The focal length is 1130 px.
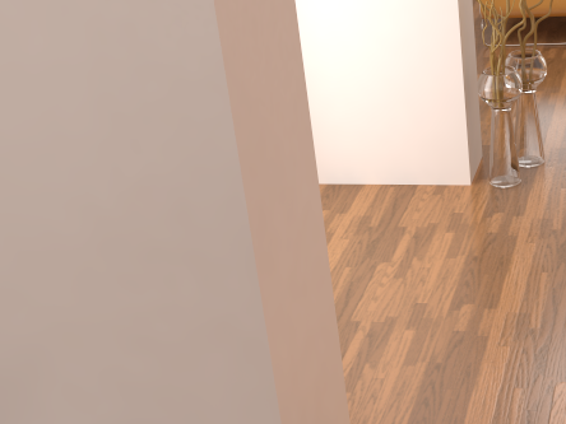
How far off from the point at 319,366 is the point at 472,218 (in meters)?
1.99

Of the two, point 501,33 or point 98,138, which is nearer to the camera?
point 98,138

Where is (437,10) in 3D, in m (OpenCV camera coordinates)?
(0.68, -0.88, 4.89)

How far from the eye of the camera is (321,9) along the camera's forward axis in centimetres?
506

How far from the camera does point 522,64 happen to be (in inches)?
200

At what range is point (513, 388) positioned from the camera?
367 cm

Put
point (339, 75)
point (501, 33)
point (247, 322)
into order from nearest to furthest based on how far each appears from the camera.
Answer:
point (247, 322) → point (501, 33) → point (339, 75)

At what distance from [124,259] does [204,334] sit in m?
0.26

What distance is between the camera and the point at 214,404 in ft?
9.25

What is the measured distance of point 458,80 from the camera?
4999 mm

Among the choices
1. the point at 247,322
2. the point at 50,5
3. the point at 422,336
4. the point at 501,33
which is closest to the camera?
the point at 50,5

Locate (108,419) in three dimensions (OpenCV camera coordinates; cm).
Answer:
(-44, 53, 295)

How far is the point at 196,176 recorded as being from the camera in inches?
100

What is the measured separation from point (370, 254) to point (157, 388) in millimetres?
1986

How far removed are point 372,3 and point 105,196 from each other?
261cm

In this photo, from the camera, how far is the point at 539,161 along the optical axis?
208 inches

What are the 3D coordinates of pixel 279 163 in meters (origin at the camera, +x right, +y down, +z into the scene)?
(-0.01, -0.12, 2.74)

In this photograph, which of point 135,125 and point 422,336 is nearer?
point 135,125

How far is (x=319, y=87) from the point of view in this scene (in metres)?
5.23

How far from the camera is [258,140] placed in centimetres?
260

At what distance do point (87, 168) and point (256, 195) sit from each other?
1.28ft

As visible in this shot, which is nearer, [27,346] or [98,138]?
[98,138]

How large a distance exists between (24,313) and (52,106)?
1.91 ft
